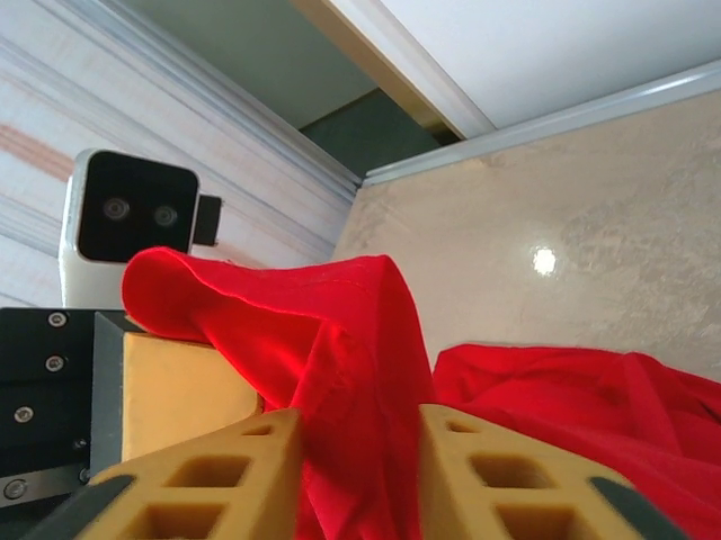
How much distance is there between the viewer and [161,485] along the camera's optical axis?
6.2 cm

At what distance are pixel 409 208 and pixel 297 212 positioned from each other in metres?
0.247

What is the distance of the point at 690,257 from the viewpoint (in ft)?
1.237

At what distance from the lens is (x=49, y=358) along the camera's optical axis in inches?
5.72

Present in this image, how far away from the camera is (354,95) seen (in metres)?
3.073

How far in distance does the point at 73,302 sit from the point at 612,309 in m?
0.418

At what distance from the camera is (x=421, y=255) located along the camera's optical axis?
25.40 inches

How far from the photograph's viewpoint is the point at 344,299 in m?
0.109

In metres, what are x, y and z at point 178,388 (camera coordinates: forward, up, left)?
(0.113, -0.031, 0.046)

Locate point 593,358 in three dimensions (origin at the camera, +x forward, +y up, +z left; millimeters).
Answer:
(389, -80, -208)

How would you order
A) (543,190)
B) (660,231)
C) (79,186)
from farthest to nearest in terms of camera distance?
1. (543,190)
2. (660,231)
3. (79,186)

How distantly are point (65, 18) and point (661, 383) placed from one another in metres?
0.849

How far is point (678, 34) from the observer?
0.495 metres

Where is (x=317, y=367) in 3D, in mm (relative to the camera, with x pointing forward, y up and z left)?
(98, -22, 9)

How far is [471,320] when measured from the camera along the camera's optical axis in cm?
52.3

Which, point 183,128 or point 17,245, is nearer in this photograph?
point 17,245

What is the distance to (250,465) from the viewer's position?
0.224 ft

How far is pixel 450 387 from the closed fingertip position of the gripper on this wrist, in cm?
42.3

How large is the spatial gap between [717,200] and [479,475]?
435mm

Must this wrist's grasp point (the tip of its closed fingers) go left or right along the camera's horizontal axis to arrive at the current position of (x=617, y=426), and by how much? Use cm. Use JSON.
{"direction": "right", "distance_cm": 19.2}

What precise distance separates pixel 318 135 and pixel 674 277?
3268 millimetres

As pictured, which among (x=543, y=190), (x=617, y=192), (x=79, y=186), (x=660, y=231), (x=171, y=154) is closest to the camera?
(x=79, y=186)

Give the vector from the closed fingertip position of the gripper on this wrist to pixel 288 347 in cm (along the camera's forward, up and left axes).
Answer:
(2.0, 1.3, 1.8)

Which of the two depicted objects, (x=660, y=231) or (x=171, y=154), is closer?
(x=660, y=231)

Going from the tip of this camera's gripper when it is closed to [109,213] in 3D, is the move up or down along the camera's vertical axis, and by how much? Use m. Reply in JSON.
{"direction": "up", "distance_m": 0.054}

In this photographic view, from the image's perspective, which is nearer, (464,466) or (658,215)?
(464,466)
